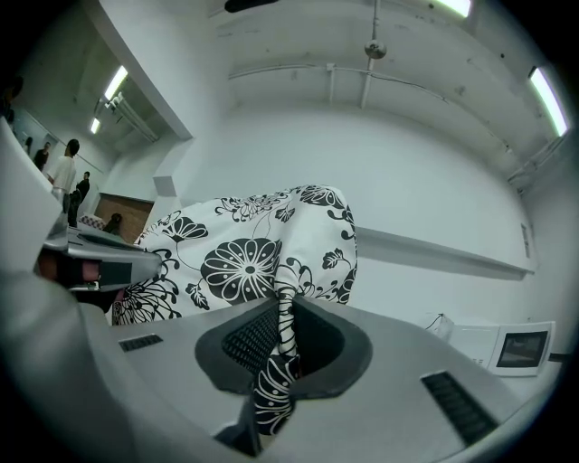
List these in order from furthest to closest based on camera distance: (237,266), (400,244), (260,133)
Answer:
(260,133), (400,244), (237,266)

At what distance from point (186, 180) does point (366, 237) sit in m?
1.899

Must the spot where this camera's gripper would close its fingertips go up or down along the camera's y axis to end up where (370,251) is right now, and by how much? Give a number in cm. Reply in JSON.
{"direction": "down", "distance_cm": 11.2}

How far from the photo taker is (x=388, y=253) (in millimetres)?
920

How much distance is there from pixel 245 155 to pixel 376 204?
1308 millimetres

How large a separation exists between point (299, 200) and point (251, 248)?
2.85 inches

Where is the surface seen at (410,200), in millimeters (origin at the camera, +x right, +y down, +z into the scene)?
(1016, -254, 922)

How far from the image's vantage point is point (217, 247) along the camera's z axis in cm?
13.6

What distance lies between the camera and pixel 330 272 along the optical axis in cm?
12.1

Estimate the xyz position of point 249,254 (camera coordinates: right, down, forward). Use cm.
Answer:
(-4.1, 2.4, 13.2)

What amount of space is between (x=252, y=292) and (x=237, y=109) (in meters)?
2.221

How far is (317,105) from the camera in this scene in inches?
48.74

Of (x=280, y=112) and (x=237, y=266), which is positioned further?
(x=280, y=112)

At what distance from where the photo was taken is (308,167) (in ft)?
3.638

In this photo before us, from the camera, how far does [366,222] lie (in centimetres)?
96.4

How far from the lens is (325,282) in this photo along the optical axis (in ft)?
0.387

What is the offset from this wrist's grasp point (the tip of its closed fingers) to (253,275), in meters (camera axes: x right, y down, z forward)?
(-0.027, -0.011, 0.015)

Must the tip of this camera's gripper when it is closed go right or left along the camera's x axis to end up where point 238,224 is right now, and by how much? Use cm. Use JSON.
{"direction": "left", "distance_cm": 5.3}

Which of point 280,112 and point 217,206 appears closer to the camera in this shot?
point 217,206

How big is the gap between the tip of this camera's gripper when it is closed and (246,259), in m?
0.049

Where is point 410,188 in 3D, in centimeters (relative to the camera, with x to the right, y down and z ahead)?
(104.3, -36.3, 93.3)

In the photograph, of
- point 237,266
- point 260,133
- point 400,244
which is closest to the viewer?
point 237,266

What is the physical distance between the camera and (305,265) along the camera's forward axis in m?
0.112

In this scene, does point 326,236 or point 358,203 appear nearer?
point 326,236

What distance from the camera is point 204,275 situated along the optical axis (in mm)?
120

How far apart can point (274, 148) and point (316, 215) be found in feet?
4.367

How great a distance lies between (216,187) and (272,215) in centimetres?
137.2
